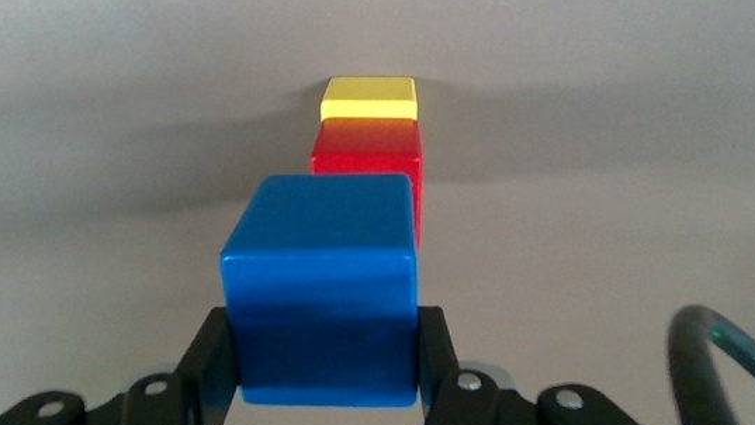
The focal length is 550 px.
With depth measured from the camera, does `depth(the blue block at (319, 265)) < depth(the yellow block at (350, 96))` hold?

yes

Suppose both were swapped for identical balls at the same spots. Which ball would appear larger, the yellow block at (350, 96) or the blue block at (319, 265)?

the blue block

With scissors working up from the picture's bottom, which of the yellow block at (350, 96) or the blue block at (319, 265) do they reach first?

the blue block

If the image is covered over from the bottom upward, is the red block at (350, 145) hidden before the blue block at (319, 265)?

no

